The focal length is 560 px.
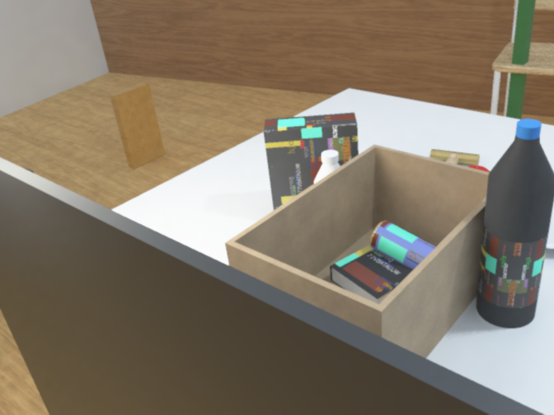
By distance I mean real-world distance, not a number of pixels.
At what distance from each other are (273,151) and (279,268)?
382mm

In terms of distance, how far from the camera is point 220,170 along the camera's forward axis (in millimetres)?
1395

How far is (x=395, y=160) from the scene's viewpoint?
39.42 inches

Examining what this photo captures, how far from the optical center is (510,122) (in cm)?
146.5

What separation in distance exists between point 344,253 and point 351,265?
8.8 cm

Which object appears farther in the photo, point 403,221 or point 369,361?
point 403,221

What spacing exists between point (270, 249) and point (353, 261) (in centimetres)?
16.5

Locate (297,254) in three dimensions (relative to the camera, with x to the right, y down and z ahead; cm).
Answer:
(3.3, 7.8, 92.4)

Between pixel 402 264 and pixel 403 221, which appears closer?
pixel 402 264

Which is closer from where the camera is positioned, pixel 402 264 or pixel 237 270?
pixel 237 270

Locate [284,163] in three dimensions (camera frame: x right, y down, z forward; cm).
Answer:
(1.4, -8.4, 108.3)

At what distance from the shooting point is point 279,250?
88.5 cm

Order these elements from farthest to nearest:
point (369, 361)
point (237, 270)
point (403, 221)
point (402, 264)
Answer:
1. point (403, 221)
2. point (402, 264)
3. point (237, 270)
4. point (369, 361)

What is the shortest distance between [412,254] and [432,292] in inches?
6.66

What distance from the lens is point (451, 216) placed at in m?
0.97

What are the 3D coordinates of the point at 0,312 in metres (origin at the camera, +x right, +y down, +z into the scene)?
(-0.982, 0.374, 2.078)

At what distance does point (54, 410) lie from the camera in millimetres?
1258

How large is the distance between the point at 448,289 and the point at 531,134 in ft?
0.79

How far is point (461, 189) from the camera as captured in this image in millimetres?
933

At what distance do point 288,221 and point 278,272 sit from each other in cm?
15.5

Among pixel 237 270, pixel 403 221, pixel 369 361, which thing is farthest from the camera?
pixel 403 221

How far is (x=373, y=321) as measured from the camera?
65.6 centimetres

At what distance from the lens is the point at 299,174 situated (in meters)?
1.09
